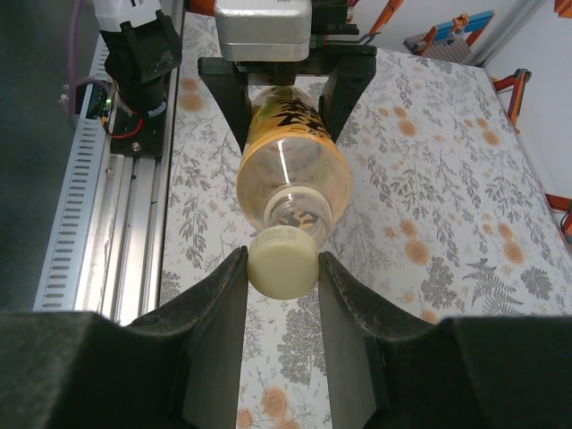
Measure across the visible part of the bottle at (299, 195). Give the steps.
Real span ≈ 5.9 cm
Edges: (237, 182), (345, 206)
Span in the image = √((345 − 237)² + (206 − 182)²) = 111 px
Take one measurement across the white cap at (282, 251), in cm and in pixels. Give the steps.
Real span ≈ 3.1 cm
Edges: (282, 225), (282, 299)
Span in the image = 299 − 225 = 74 px
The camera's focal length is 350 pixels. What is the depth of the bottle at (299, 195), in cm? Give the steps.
Depth = focal length × real span ÷ span in the image = 350 × 5.9 ÷ 111 = 18.6 cm
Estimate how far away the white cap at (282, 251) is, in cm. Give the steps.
Depth = focal length × real span ÷ span in the image = 350 × 3.1 ÷ 74 = 14.7 cm
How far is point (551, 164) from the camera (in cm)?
72.5
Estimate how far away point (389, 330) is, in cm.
6.8
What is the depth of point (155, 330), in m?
0.067
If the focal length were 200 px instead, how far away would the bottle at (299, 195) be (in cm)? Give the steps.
Depth = focal length × real span ÷ span in the image = 200 × 5.9 ÷ 111 = 10.6 cm
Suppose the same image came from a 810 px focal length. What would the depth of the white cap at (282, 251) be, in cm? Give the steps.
Depth = focal length × real span ÷ span in the image = 810 × 3.1 ÷ 74 = 33.9 cm
